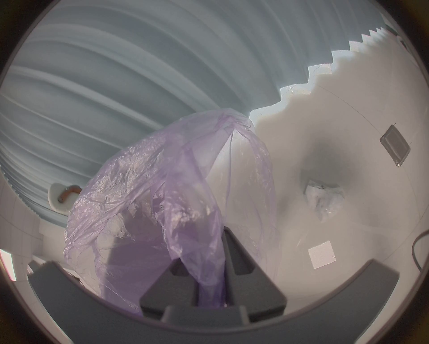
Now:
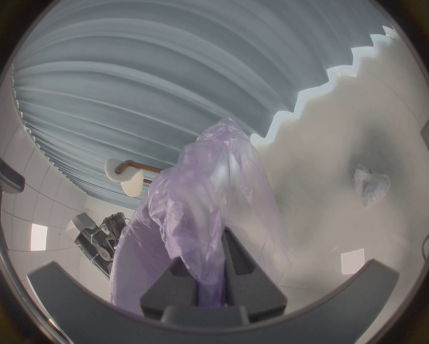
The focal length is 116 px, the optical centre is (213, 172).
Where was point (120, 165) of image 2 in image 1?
[63, 193]
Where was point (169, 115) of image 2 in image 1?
[113, 135]
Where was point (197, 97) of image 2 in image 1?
[142, 117]
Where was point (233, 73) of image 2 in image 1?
[183, 91]
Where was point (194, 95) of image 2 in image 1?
[138, 115]
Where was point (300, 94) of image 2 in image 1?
[251, 114]
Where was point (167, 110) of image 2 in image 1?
[111, 129]
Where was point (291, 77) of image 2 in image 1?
[242, 97]
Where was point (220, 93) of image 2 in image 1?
[168, 113]
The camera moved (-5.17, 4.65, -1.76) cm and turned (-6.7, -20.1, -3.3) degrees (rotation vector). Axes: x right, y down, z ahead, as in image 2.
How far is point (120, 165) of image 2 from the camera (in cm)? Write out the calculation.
Match in image 1: (63, 193)
Lens distortion: too large to triangulate
Depth by eye ≈ 45.4 cm
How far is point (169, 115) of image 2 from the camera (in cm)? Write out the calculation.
Match in image 1: (113, 135)
Lens distortion: too large to triangulate
Depth by eye ≈ 54.1 cm
